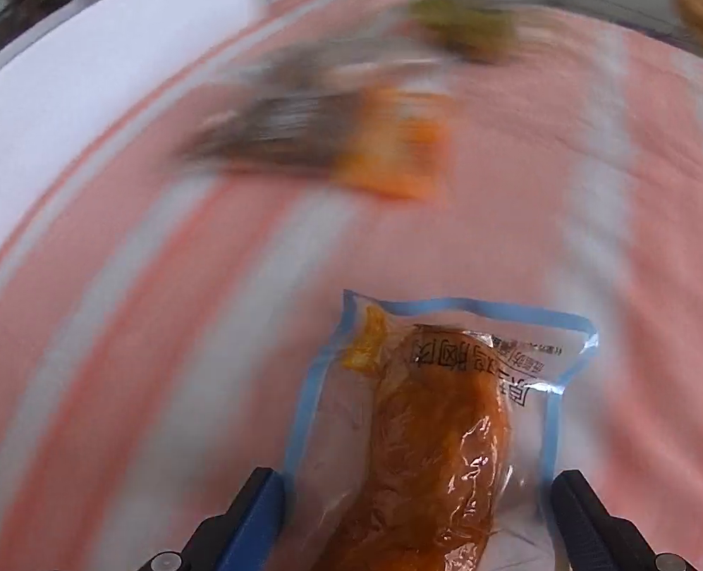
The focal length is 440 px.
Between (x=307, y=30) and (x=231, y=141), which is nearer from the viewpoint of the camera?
(x=231, y=141)

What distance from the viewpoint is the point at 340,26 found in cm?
31.7

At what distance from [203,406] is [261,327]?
0.105ft

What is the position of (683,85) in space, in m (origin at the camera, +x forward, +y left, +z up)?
(0.236, -0.240, 0.170)

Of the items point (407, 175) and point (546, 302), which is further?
point (407, 175)

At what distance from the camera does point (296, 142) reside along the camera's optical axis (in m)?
0.197

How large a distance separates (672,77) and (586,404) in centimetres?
30.1

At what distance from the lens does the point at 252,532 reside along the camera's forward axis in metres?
0.081

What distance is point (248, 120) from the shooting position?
0.223m

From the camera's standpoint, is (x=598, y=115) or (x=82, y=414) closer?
(x=82, y=414)

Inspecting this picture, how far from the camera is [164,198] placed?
0.195 metres

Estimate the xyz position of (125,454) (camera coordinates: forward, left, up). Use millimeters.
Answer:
(119, 75, -50)

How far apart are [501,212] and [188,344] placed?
0.124 m

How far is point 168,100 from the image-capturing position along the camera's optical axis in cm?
27.3

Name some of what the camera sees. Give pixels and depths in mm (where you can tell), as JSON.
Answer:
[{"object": "greenish-yellow bag", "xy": [462, 25], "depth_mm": 237}, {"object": "clear pouch", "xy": [420, 480]}]

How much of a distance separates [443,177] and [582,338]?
89 mm

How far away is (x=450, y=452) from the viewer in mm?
86

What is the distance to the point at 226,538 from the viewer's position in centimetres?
7.3
